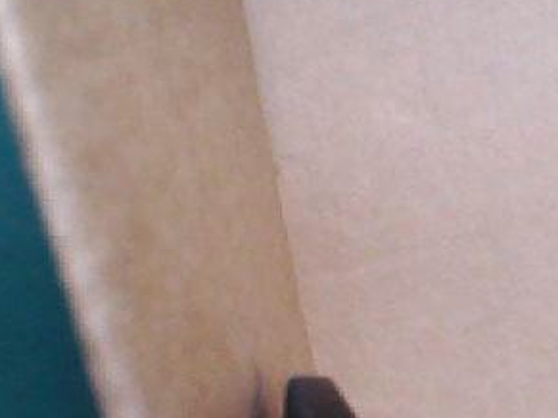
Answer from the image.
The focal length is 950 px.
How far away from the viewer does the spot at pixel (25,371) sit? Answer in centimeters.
Somewhere near 19.6 cm.
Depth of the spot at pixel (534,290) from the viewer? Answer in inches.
7.2 in.
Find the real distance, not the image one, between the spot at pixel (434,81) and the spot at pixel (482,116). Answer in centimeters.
The distance is about 1.1 cm.
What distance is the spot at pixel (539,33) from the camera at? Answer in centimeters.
About 17.2 cm.
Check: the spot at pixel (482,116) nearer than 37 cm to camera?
yes
